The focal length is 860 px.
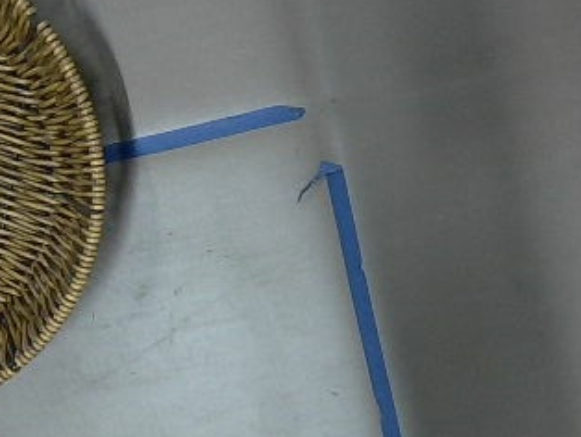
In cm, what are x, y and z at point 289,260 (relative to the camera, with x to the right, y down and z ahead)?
(0.0, 2.3, 46.5)

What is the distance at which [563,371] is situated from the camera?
0.467 metres

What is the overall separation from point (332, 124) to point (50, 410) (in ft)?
0.729

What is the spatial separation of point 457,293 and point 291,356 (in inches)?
3.85

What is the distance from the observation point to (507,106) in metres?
0.452

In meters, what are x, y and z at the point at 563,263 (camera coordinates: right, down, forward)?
(0.148, 0.025, 0.461)

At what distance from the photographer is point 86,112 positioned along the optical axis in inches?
16.78

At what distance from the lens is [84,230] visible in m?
0.440

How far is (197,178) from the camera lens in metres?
0.462

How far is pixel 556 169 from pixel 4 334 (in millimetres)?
307

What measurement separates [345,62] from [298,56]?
0.025 metres

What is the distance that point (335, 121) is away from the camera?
456 mm

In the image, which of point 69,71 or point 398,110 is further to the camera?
point 398,110

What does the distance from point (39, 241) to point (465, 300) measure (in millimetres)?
232

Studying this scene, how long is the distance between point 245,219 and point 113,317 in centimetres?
9.1

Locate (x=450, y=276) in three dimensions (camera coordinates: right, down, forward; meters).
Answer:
(0.087, 0.032, 0.463)

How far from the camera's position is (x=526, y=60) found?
17.70 inches

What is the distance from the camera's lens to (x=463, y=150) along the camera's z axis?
0.456 metres

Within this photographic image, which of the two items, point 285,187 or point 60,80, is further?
point 285,187

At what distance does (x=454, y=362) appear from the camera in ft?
1.537
